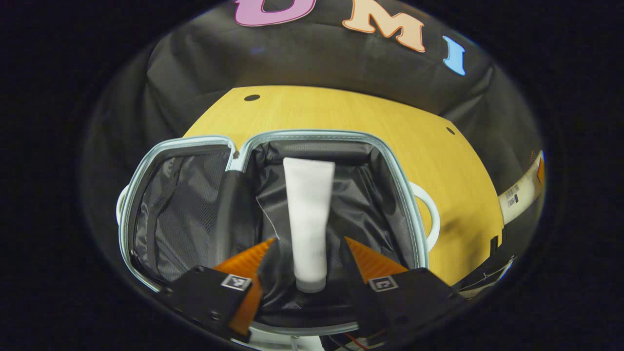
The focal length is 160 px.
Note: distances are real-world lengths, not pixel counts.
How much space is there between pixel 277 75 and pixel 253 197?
0.52m

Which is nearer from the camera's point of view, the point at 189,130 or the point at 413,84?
the point at 189,130

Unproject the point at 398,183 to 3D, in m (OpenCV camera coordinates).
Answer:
(0.119, 0.009, 0.191)

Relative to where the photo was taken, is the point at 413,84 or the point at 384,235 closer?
the point at 384,235

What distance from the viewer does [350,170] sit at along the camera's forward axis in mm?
259

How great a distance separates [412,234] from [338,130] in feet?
0.63

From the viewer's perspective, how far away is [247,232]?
0.17 meters

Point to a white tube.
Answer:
(308,222)

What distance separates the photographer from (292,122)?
37.1 cm

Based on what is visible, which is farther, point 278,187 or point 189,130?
point 189,130

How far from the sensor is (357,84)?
1.558 feet

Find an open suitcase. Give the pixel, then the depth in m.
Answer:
[273, 204], 0.218 m

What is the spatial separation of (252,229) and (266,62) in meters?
0.58

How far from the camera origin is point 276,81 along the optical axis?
47.1 cm

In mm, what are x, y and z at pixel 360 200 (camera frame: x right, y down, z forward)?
(75, 39, 231)

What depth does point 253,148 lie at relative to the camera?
210mm

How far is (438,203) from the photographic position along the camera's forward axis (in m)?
0.27

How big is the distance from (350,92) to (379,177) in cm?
48.5

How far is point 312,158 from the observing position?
9.36 inches
